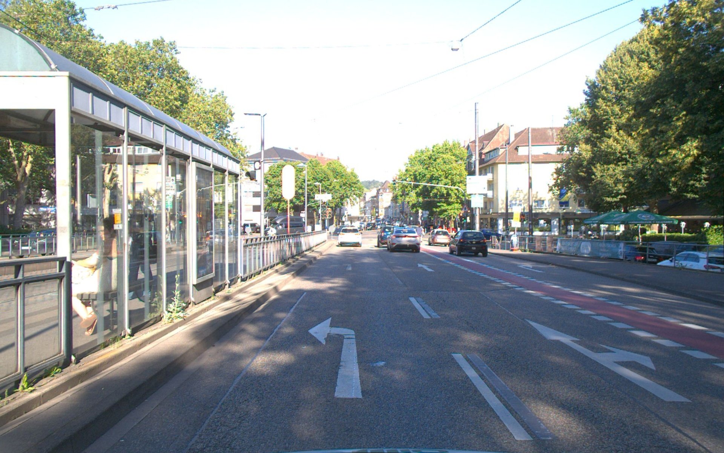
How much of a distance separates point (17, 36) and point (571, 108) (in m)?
76.4

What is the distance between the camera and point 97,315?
22.6 ft

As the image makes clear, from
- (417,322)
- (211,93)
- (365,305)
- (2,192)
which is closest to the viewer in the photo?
(417,322)

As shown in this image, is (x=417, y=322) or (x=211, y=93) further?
(x=211, y=93)

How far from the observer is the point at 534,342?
8328mm

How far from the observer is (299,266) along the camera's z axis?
2186 cm

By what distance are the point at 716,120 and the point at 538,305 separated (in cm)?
2110

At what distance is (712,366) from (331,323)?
5.32 meters

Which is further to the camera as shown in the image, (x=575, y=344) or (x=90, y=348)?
(x=575, y=344)

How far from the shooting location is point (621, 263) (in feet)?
81.6

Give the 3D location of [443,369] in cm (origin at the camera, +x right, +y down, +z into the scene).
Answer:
(82, 151, 661)

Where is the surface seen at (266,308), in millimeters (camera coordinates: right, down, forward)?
(-1900, 1531, 11397)

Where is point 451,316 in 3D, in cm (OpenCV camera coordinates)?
(146, 156, 1069)

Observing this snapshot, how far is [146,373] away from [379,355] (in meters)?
2.76

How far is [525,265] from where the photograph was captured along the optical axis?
2588cm

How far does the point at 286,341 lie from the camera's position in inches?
325

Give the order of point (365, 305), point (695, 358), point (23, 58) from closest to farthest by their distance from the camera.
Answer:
point (23, 58) < point (695, 358) < point (365, 305)

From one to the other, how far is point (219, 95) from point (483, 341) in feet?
247

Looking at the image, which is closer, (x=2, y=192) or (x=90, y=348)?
(x=90, y=348)

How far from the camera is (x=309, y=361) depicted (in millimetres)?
7075

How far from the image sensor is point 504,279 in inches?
741

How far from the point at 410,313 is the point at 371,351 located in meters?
3.45

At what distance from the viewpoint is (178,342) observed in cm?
724
